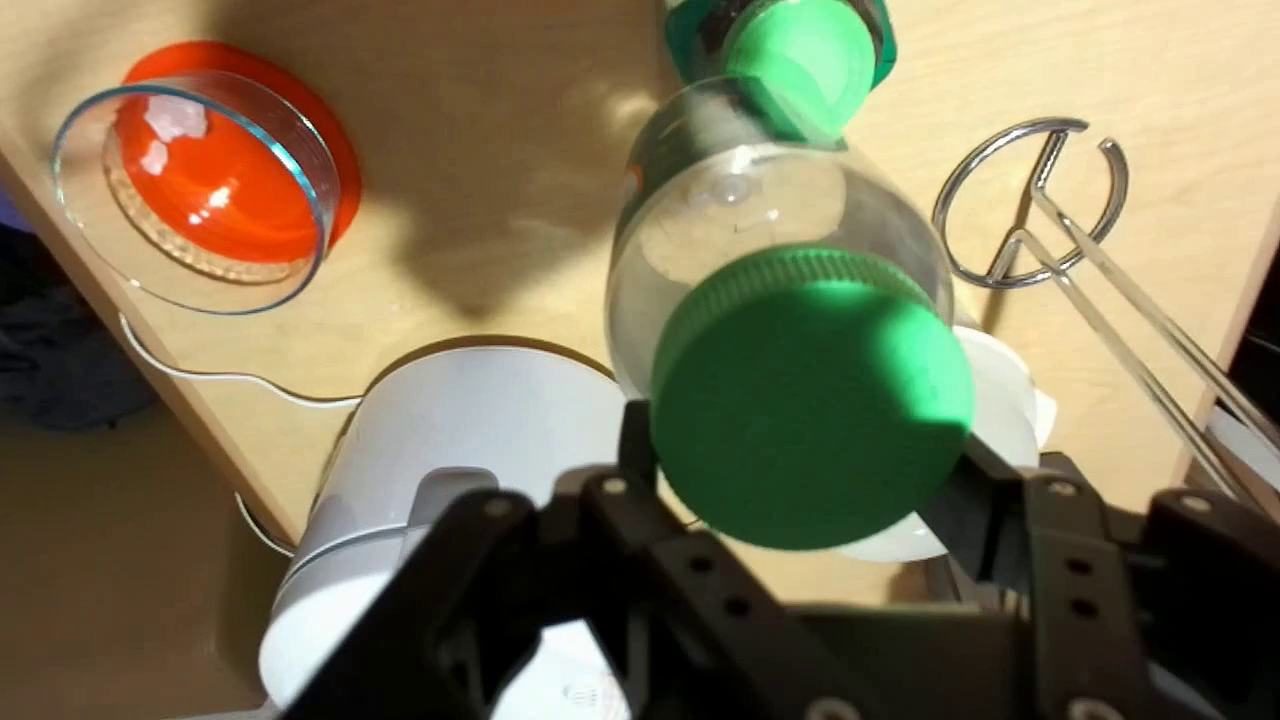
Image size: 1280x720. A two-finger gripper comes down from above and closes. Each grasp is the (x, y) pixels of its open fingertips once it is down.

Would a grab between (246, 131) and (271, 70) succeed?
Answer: Yes

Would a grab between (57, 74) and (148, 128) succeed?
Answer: Yes

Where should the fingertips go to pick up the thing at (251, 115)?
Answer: [[109, 56], [159, 104]]

